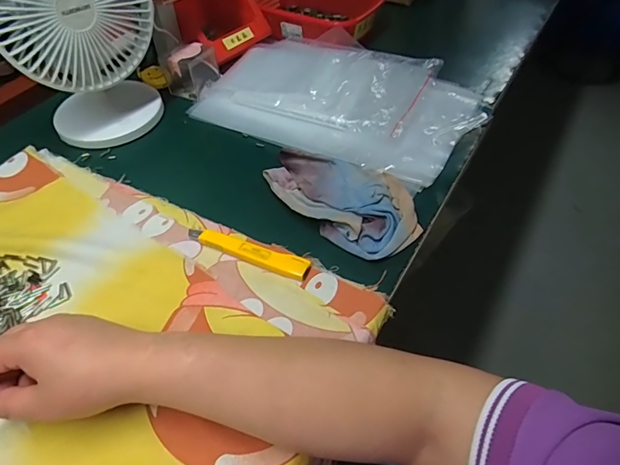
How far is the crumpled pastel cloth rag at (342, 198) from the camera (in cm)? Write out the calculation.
Edge pixels: (281, 150), (400, 251)
Real size across the line of sight ≈ 16.5 cm
Size in the image = √((400 - 281)² + (251 - 150)²) = 156 px
Focal length ≈ 410 px
Depth = focal length × real size / size in the image = 410 × 16.5 / 156 = 43.4 cm
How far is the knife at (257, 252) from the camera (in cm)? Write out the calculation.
Edge pixels: (188, 233), (307, 271)
Real size across the line of sight ≈ 12.0 cm
Size in the image = √((307 - 188)² + (271 - 233)²) = 125 px
Depth = focal length × real size / size in the image = 410 × 12.0 / 125 = 39.4 cm
